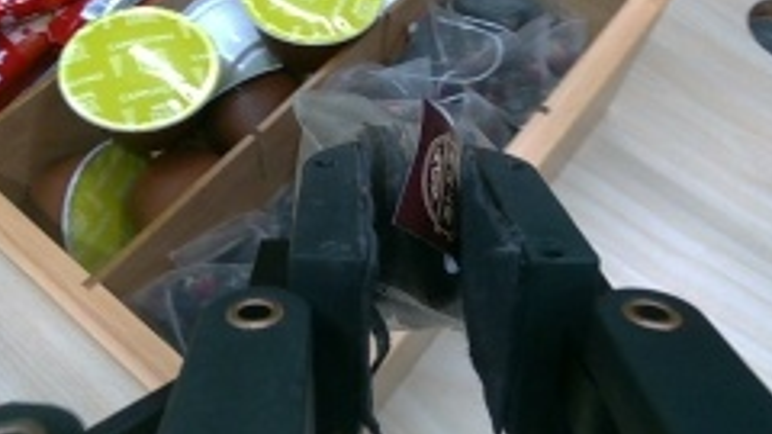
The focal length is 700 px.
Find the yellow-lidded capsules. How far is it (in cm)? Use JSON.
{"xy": [139, 69], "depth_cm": 23.5}
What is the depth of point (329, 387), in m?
0.080
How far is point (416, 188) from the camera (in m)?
0.102
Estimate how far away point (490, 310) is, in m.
0.085
